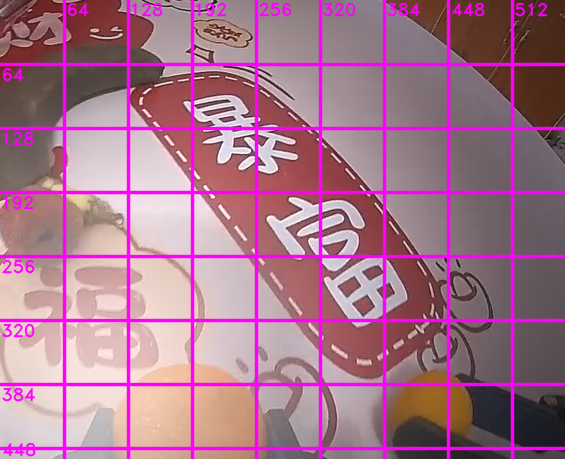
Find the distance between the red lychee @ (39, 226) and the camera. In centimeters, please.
12.3
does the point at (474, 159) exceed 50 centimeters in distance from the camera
No
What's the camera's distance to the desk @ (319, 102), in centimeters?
27.9
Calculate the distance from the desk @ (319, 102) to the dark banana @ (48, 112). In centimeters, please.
17.7
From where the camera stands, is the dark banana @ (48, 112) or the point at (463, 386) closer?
point at (463, 386)
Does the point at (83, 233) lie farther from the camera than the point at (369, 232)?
No
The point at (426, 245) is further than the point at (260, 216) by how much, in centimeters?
3.3
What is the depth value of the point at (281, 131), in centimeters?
23.9
